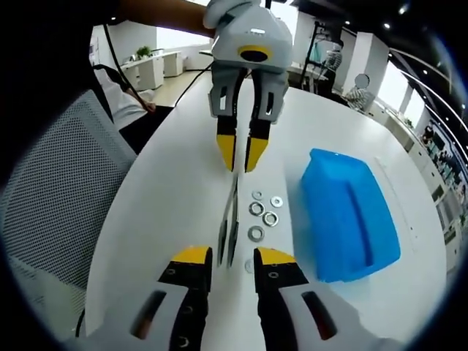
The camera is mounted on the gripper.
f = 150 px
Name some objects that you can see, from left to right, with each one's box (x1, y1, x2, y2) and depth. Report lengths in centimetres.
white cabinet: [121, 56, 164, 91]; 221.9 cm
white cabinet: [164, 52, 183, 77]; 279.8 cm
metal washer: [244, 258, 254, 273]; 13.8 cm
metal washer: [249, 201, 265, 216]; 18.0 cm
metal washer: [252, 191, 263, 200]; 19.6 cm
metal washer: [270, 196, 283, 208]; 19.2 cm
blue plastic bin: [301, 148, 401, 282]; 16.1 cm

